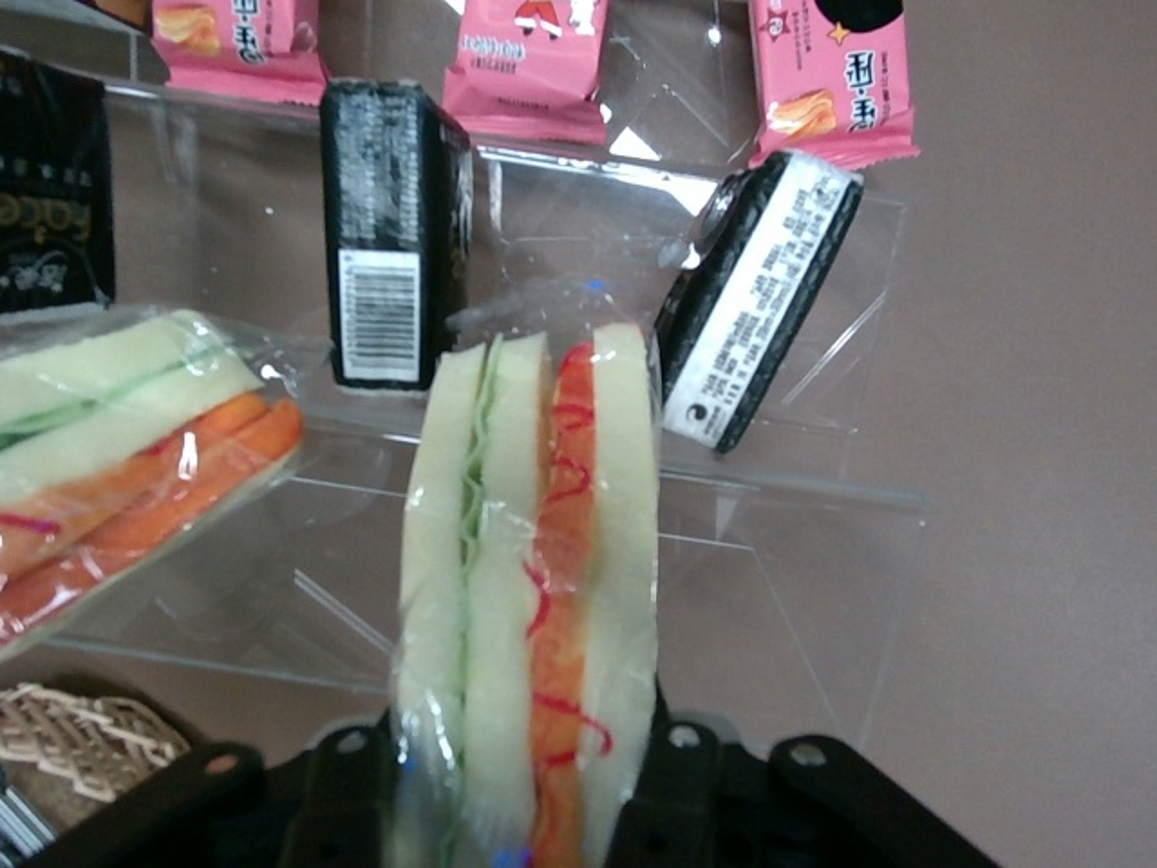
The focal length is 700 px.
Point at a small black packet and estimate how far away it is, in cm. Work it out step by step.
Pixel: (58, 261)
Edge pixels: (56, 69), (56, 308)
Size in pixels = 308 - 69 = 239 px
Physical size ≈ 6.7 cm
Distance from the camera = focal length * physical size / size in pixels = 700 * 6.7 / 239 = 19.6 cm
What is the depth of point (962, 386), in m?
0.316
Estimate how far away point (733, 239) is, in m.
0.171
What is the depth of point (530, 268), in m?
0.308
